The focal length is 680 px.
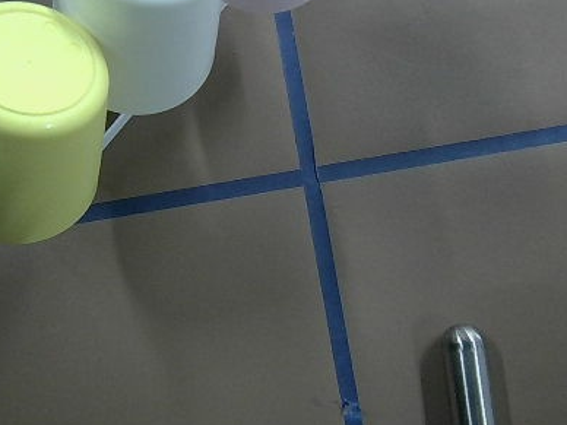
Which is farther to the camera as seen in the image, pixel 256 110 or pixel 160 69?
pixel 256 110

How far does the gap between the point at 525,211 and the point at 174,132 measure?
207mm

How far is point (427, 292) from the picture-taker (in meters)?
0.390

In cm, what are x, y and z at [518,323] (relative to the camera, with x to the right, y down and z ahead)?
(13.4, 6.4, 39.2)

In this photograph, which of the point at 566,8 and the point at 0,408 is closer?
the point at 0,408

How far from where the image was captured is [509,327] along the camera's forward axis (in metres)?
0.391

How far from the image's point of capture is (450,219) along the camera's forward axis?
39.3 cm

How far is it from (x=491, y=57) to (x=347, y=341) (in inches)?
7.26

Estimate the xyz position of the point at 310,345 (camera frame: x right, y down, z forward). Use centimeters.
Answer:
(1.5, 7.5, 38.5)

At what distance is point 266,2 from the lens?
0.993ft

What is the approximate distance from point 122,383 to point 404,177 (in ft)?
0.648

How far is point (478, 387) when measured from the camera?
1.217ft

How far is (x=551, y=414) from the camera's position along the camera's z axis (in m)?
0.390

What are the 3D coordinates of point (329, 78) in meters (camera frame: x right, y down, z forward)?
(0.026, -0.078, 0.393)

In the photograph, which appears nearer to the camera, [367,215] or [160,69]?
[160,69]

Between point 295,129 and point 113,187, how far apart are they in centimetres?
10.9

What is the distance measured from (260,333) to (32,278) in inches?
5.19

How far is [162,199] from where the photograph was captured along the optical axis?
0.385 meters

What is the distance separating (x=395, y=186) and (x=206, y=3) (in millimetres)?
178

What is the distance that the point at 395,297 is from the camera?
0.389m

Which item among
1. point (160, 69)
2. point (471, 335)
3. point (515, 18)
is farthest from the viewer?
point (515, 18)

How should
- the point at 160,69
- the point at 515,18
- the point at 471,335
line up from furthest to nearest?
the point at 515,18 > the point at 471,335 > the point at 160,69

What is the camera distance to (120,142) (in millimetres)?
385
